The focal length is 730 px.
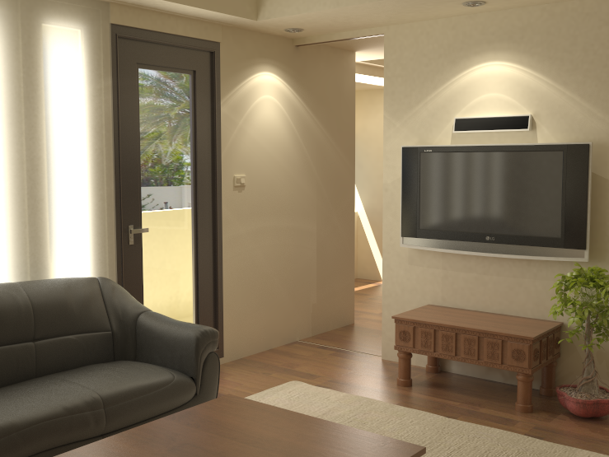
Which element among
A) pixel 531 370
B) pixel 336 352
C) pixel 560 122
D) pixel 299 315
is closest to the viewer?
pixel 531 370

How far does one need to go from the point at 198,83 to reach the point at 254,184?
0.95 metres

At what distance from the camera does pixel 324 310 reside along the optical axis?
6.73 meters

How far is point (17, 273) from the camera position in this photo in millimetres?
4255

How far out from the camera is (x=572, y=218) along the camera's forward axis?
4719 millimetres

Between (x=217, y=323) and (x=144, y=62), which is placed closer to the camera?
(x=144, y=62)

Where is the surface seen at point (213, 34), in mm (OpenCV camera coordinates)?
(-677, -1438, 5392)

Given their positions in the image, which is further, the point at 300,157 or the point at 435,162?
the point at 300,157

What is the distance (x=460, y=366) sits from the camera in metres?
5.42

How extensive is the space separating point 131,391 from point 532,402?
2637 mm

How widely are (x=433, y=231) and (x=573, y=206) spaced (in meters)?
1.03

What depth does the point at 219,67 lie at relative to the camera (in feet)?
18.0

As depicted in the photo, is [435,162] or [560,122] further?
[435,162]

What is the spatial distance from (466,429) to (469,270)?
136 centimetres

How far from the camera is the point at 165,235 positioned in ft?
17.2

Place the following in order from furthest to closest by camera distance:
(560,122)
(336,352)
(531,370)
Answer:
(336,352) → (560,122) → (531,370)

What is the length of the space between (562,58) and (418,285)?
1.92 m

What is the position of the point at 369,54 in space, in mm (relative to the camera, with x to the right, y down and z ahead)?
(630, -1684, 7084)

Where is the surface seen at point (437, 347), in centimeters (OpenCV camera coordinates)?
(89, 80, 494)

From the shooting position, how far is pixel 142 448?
279cm

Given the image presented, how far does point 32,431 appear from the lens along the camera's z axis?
3.22m

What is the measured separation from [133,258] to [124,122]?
0.93 meters

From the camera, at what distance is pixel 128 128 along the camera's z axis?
4.89 m
